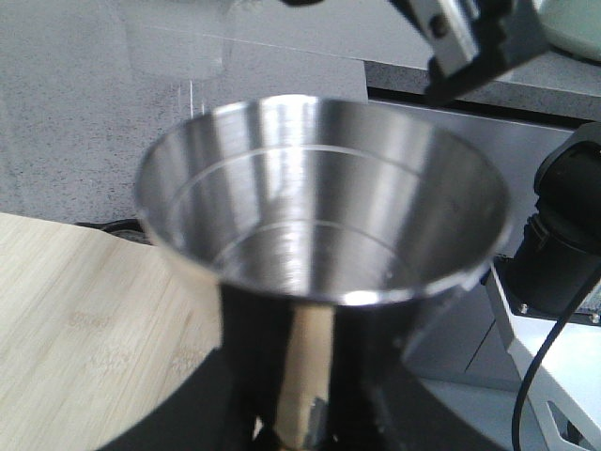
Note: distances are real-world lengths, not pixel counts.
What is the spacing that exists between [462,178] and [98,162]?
36.8 cm

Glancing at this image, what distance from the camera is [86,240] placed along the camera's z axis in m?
0.30

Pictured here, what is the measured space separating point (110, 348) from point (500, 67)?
0.22 metres

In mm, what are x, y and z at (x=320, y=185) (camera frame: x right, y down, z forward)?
(5, -5, 117)

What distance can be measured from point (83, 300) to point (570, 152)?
0.40 m

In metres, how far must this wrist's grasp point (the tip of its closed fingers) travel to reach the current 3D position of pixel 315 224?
0.03

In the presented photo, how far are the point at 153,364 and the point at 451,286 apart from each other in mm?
208

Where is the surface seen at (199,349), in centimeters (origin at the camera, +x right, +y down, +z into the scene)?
(-5.3, 7.5, 24.2)

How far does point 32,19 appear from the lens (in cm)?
65.3

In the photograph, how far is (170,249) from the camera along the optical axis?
61 millimetres

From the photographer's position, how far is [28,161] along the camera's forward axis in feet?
1.27

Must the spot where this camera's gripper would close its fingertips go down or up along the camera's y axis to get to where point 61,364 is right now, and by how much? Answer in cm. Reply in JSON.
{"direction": "down", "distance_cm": 4.3}

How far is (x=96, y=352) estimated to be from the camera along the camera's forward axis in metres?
0.23

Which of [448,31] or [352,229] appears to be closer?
[448,31]

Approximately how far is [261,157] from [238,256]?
0.084ft

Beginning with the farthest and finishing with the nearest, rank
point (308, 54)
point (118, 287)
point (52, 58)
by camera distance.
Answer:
point (308, 54) → point (52, 58) → point (118, 287)

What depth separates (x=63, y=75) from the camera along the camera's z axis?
0.53 metres

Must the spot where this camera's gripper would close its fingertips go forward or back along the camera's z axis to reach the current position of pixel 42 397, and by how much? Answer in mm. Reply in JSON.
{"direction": "forward", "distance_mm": 96}

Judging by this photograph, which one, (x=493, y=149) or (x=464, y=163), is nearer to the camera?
(x=464, y=163)

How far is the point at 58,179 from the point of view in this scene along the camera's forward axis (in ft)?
1.22

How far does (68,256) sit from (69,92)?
0.913 feet

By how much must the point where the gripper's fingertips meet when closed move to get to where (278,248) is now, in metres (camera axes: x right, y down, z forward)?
(-0.006, -0.022, 0.005)

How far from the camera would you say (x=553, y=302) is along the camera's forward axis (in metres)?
0.45

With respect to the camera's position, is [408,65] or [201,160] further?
[408,65]

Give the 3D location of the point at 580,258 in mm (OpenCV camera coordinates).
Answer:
(244, 45, 409)

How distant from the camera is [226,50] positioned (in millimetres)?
671

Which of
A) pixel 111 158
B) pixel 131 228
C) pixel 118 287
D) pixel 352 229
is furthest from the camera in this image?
pixel 111 158
